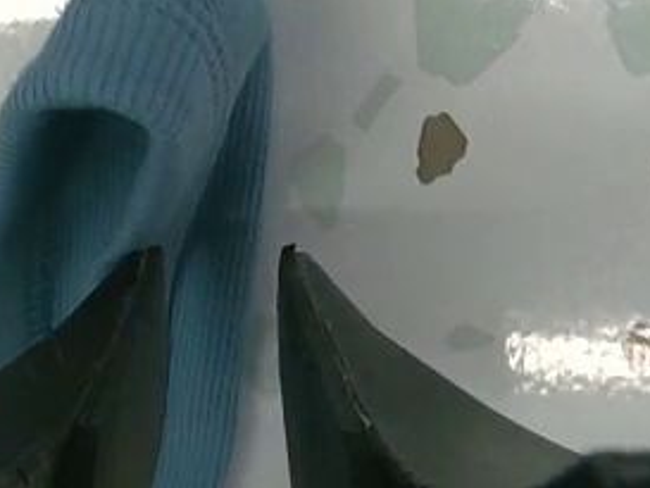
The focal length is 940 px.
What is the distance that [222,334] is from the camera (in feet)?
0.564

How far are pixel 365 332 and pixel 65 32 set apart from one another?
54mm

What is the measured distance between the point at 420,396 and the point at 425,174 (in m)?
0.081

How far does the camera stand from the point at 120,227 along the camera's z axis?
14.1 cm

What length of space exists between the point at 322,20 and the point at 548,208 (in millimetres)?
51

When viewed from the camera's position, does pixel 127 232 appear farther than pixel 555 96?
No

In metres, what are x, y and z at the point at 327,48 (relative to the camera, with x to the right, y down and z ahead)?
(0.000, -0.034, 0.163)

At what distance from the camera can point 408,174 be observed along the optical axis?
0.168m

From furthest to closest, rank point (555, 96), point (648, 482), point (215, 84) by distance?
point (555, 96) > point (215, 84) > point (648, 482)

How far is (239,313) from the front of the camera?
17.1 cm

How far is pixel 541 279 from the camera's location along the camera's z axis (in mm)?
172

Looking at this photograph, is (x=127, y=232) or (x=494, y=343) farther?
(x=494, y=343)

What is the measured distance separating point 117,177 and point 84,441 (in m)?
0.081

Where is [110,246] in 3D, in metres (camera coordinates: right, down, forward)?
(-0.033, 0.000, 0.143)

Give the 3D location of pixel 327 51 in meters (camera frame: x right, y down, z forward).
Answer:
(0.000, -0.034, 0.163)

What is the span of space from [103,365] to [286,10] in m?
0.087

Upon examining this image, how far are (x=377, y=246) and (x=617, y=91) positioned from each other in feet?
0.161

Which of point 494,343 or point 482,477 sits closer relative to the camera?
point 482,477

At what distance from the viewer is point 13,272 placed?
0.154 metres

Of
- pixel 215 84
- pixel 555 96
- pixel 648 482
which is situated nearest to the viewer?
pixel 648 482

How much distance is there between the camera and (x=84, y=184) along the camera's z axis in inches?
6.02

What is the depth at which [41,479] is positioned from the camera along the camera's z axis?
0.063m

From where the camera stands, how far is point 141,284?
0.409ft
